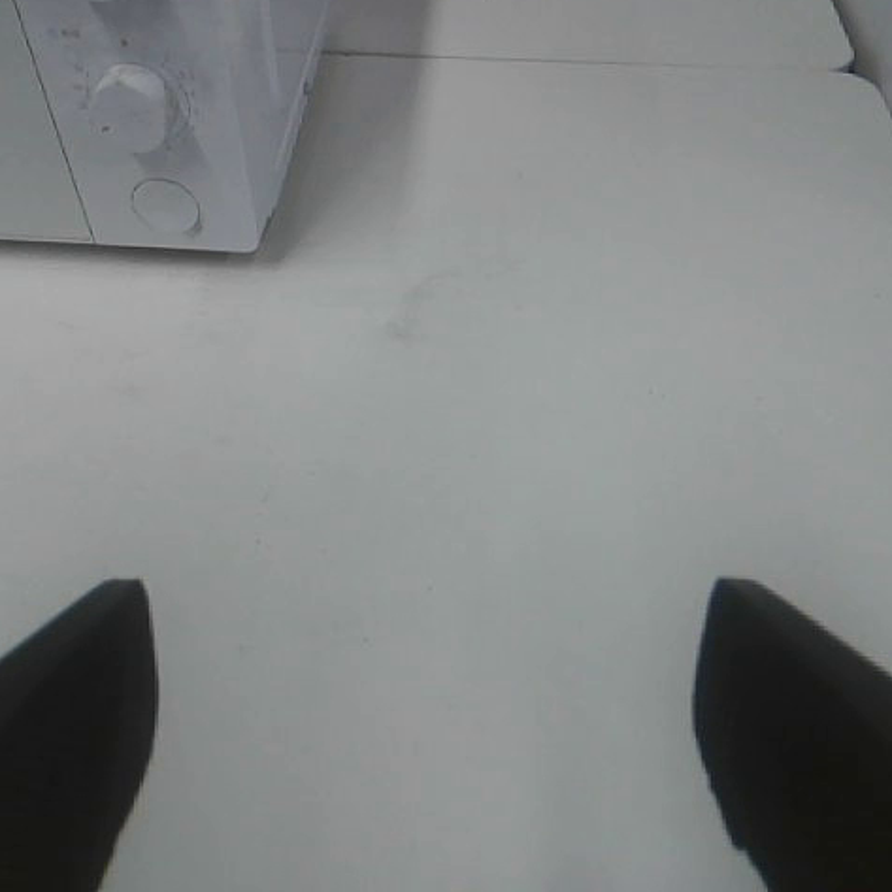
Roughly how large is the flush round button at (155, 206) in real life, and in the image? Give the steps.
Actual size ~ 3.6 cm
Opposite edges: (132, 206), (198, 206)
Size in pixels = 198 - 132 = 66 px
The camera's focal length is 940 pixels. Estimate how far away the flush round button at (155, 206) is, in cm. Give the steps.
Distance from the camera = focal length * actual size / size in pixels = 940 * 3.6 / 66 = 51.3 cm
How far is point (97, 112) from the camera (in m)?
0.444
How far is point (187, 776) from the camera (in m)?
0.357
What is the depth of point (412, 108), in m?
0.656
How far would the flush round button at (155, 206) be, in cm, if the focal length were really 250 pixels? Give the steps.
Distance from the camera = focal length * actual size / size in pixels = 250 * 3.6 / 66 = 13.6 cm
